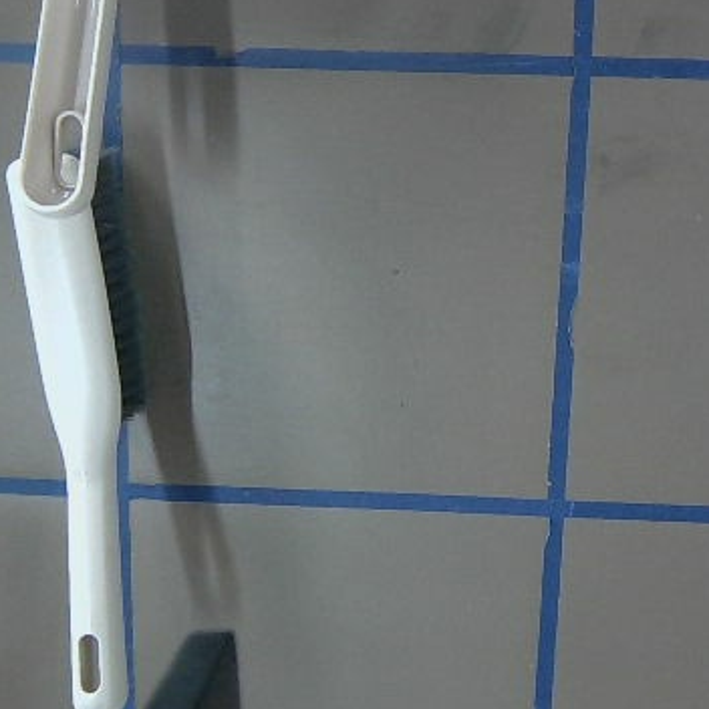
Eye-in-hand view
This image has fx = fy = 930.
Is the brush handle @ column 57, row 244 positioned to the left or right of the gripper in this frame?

left

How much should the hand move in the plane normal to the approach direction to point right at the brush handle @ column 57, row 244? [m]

0.202m to the left, 0.063m up

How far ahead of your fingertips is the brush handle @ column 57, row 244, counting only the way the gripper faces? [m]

approximately 0.296m

